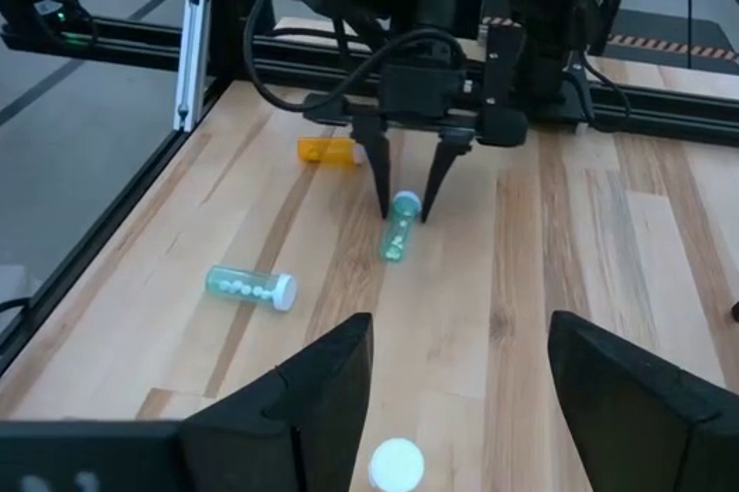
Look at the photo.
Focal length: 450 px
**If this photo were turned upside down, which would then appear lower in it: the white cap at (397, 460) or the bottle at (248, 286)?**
the bottle

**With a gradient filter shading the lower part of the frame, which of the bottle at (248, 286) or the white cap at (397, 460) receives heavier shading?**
the white cap

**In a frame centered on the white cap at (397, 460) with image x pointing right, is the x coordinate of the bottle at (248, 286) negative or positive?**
negative

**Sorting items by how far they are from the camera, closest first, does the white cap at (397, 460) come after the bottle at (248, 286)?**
no

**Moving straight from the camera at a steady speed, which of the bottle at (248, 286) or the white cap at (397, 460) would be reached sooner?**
the white cap

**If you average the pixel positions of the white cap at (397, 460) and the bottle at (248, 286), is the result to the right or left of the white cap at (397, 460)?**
left

